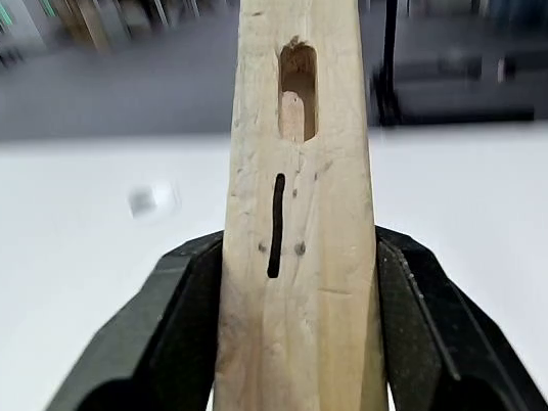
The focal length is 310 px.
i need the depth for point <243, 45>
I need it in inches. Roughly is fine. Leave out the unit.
4

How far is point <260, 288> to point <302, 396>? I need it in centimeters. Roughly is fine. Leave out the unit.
3

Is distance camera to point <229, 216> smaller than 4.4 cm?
No.

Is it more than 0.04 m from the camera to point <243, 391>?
Yes.

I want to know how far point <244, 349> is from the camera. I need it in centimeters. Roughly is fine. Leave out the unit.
7

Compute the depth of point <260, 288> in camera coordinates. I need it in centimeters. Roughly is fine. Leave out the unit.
8

